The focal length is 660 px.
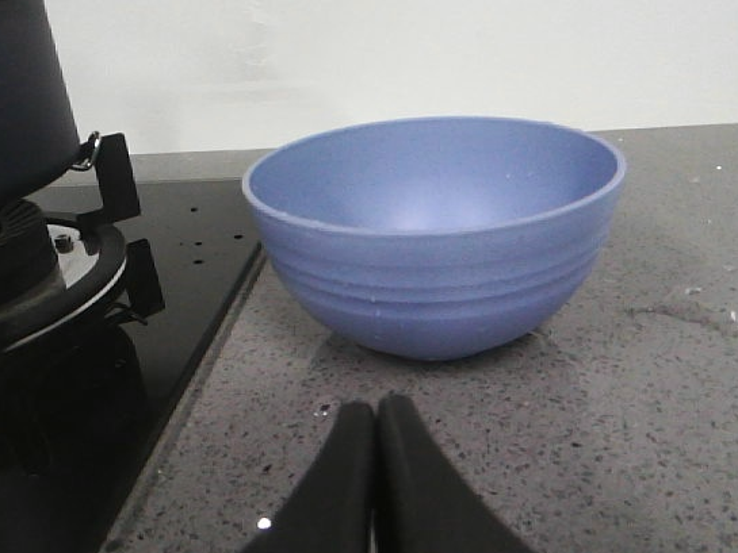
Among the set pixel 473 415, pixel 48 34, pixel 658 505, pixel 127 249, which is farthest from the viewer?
pixel 127 249

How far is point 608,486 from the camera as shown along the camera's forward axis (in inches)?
8.08

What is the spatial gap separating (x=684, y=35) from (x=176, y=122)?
1.410ft

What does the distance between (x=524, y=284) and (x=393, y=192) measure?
0.481 ft

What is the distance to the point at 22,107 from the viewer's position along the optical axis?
283mm

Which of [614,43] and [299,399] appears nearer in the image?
[299,399]

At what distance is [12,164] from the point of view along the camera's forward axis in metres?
0.283

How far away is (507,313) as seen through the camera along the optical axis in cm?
22.6

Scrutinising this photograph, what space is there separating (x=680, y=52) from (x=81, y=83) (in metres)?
0.499

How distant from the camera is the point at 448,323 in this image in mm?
225

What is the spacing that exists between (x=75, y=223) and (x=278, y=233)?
0.697 ft

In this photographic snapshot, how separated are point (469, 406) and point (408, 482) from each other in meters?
0.165

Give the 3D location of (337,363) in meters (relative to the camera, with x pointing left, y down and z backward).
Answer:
(0.013, 0.036, -0.276)

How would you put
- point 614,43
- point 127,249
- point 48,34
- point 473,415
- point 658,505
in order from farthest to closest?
point 614,43
point 127,249
point 48,34
point 473,415
point 658,505

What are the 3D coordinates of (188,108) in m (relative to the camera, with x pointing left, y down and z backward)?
(0.155, -0.144, -0.573)

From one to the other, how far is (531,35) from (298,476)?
1.451 ft

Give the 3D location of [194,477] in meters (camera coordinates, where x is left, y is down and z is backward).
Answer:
(0.058, 0.067, -0.222)

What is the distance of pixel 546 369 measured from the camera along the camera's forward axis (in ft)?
0.854

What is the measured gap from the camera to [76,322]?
30.8cm

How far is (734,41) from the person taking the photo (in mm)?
538

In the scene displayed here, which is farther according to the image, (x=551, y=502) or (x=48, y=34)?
(x=48, y=34)

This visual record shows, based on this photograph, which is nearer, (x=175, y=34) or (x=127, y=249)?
(x=127, y=249)

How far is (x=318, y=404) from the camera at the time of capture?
0.252 metres
